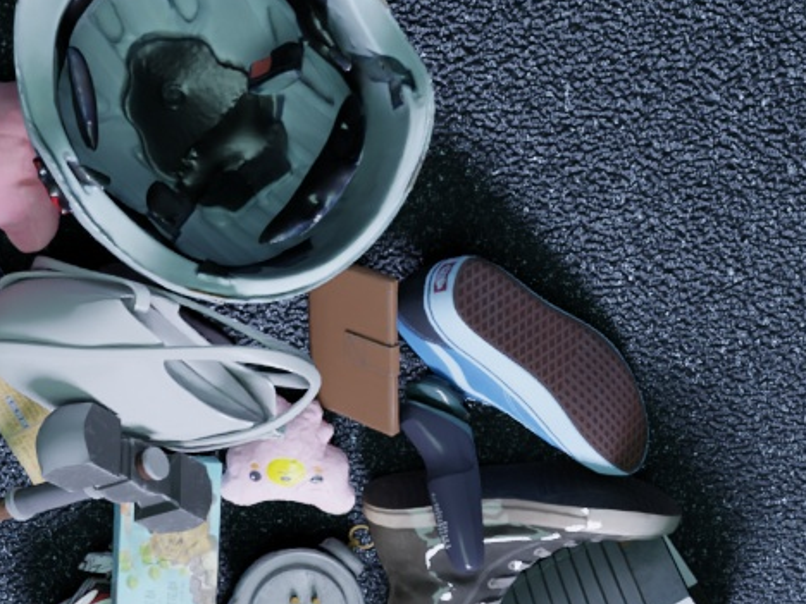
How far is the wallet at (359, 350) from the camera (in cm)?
112.7
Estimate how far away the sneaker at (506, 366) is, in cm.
115.2
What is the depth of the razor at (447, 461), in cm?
112.8
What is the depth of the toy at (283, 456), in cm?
117.6
